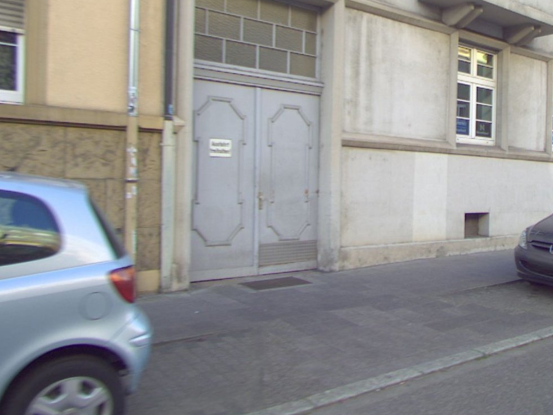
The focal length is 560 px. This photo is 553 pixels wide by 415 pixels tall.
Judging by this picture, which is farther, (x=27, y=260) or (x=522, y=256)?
(x=522, y=256)

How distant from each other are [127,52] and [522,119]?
792 cm

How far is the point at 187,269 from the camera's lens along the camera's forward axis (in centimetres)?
729

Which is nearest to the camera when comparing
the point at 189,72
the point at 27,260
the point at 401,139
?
the point at 27,260

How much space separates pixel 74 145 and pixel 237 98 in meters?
2.26

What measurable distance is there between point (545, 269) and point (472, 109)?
4.35 meters

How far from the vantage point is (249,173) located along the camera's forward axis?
26.5 feet

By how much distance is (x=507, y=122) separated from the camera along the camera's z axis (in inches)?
414

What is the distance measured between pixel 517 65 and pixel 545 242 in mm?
5273

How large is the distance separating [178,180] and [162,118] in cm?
76

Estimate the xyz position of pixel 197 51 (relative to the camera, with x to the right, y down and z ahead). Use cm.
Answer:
(-102, -200, 759)

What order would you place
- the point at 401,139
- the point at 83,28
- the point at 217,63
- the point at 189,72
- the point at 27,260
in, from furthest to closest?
the point at 401,139, the point at 217,63, the point at 189,72, the point at 83,28, the point at 27,260

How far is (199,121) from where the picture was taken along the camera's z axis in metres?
7.65

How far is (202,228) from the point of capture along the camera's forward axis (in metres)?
7.74

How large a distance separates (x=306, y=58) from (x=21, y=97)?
14.0 feet

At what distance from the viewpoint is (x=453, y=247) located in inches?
388

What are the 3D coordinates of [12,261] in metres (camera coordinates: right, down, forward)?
(-1.28, 0.25, 3.04)

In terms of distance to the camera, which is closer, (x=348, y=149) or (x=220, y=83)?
(x=220, y=83)

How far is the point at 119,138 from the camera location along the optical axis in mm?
6808

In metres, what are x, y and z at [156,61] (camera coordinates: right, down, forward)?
(-1.42, -1.70, 7.04)

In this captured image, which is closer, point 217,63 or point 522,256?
point 522,256

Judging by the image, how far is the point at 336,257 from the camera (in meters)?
8.47

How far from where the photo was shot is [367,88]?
28.7ft
